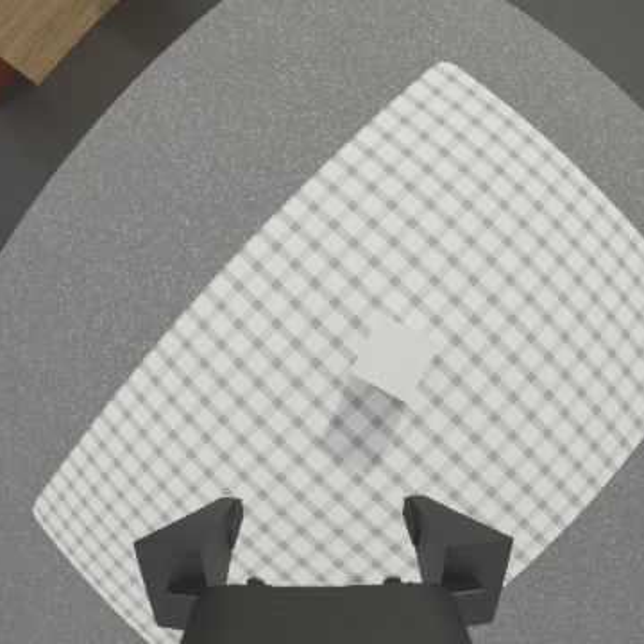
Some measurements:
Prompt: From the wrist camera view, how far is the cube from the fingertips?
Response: 6.4 centimetres

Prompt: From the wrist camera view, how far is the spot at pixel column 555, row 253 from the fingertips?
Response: 15.6 centimetres

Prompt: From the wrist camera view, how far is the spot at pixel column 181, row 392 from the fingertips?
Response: 9.4 centimetres

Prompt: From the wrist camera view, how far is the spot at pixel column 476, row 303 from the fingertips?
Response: 11.2 centimetres

